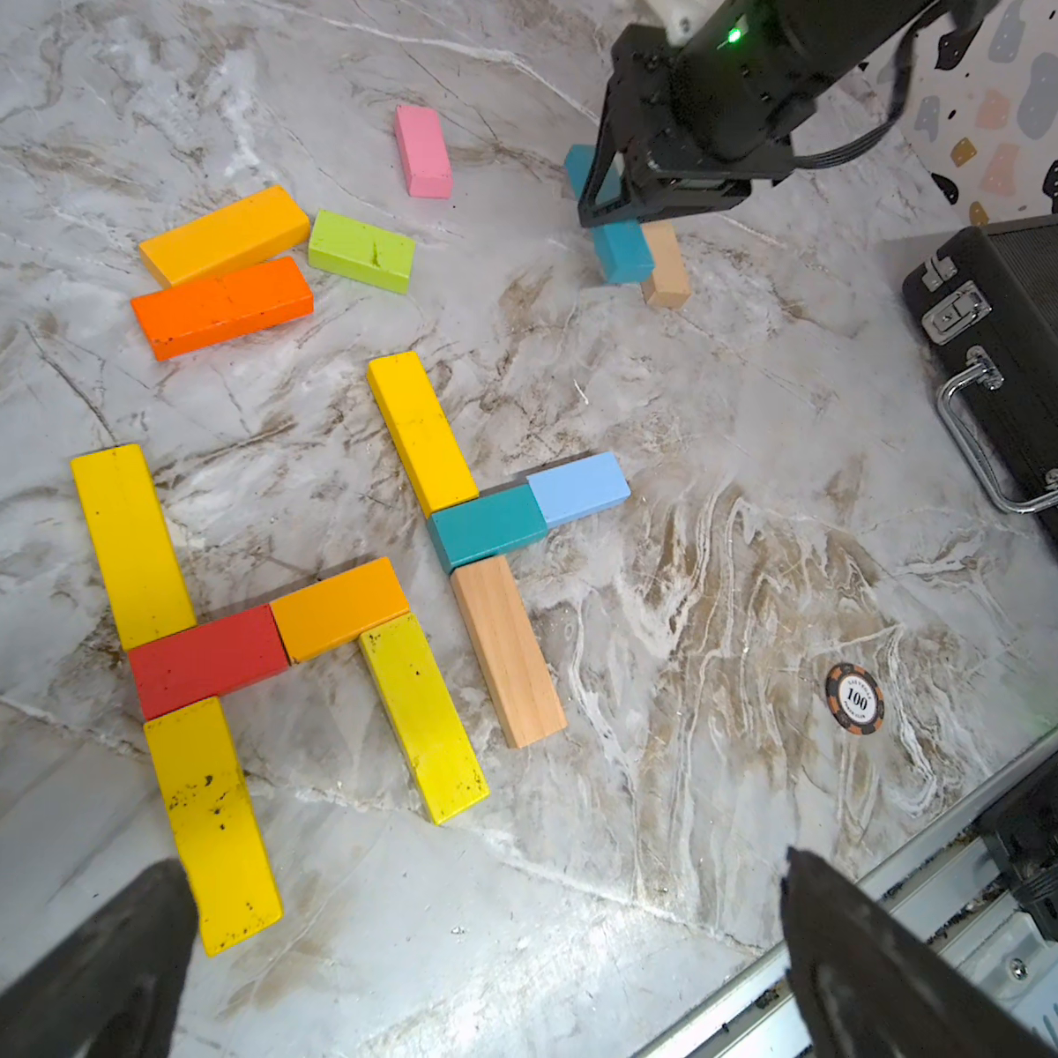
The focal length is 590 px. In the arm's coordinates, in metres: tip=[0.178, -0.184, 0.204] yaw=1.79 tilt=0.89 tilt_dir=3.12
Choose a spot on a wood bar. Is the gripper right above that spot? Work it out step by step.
Wood bar: pixel (510, 650)
Where the gripper would land: (360, 837)
Offset right in the picture: about 0.066 m
Offset up in the picture: about 0.081 m
Picture right, in the arm's axes = (cos(yaw), sin(yaw)) = (cos(1.79), sin(1.79)) = (-0.217, 0.976)
Picture up, in the arm's axes = (-sin(yaw), cos(yaw)) = (-0.976, -0.217)
Move = offset right * picture right + offset up * picture up = 0.066 * (-0.217, 0.976) + 0.081 * (-0.976, -0.217) = (-0.093, 0.047) m
Target = tip + move = (0.178, -0.184) + (-0.093, 0.047) = (0.085, -0.137) m
Distance to move = sqrt((-0.093)^2 + 0.047^2) = 0.104 m
Lined up (within 0.02 m)? 0.104 >= 0.02, so no
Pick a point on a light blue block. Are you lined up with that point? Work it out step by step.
Light blue block: pixel (581, 487)
Where the gripper would land: (360, 837)
Offset right in the picture: about 0.110 m
Offset up in the picture: about 0.171 m
Picture right, in the arm's axes = (cos(yaw), sin(yaw)) = (cos(1.79), sin(1.79)) = (-0.217, 0.976)
Picture up, in the arm's axes = (-sin(yaw), cos(yaw)) = (-0.976, -0.217)
Move = offset right * picture right + offset up * picture up = 0.110 * (-0.217, 0.976) + 0.171 * (-0.976, -0.217) = (-0.191, 0.070) m
Target = tip + move = (0.178, -0.184) + (-0.191, 0.070) = (-0.013, -0.114) m
Distance to move = sqrt((-0.191)^2 + 0.070^2) = 0.203 m
Lined up (within 0.02 m)? 0.203 >= 0.02, so no
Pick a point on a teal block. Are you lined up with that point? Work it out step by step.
Teal block: pixel (488, 526)
Where the gripper would land: (360, 837)
Offset right in the picture: about 0.054 m
Offset up in the picture: about 0.142 m
Picture right, in the arm's axes = (cos(yaw), sin(yaw)) = (cos(1.79), sin(1.79)) = (-0.217, 0.976)
Picture up, in the arm's axes = (-sin(yaw), cos(yaw)) = (-0.976, -0.217)
Move = offset right * picture right + offset up * picture up = 0.054 * (-0.217, 0.976) + 0.142 * (-0.976, -0.217) = (-0.150, 0.022) m
Target = tip + move = (0.178, -0.184) + (-0.150, 0.022) = (0.028, -0.162) m
Distance to move = sqrt((-0.150)^2 + 0.022^2) = 0.152 m
Lined up (within 0.02 m)? 0.152 >= 0.02, so no
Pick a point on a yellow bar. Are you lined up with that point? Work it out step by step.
Yellow bar: pixel (422, 429)
Where the gripper would land: (360, 837)
Offset right in the picture: about 0.016 m
Offset up in the picture: about 0.191 m
Picture right, in the arm's axes = (cos(yaw), sin(yaw)) = (cos(1.79), sin(1.79)) = (-0.217, 0.976)
Picture up, in the arm's axes = (-sin(yaw), cos(yaw)) = (-0.976, -0.217)
Move = offset right * picture right + offset up * picture up = 0.016 * (-0.217, 0.976) + 0.191 * (-0.976, -0.217) = (-0.190, -0.026) m
Target = tip + move = (0.178, -0.184) + (-0.190, -0.026) = (-0.012, -0.210) m
Distance to move = sqrt((-0.190)^2 + (-0.026)^2) = 0.192 m
Lined up (within 0.02 m)? 0.192 >= 0.02, so no
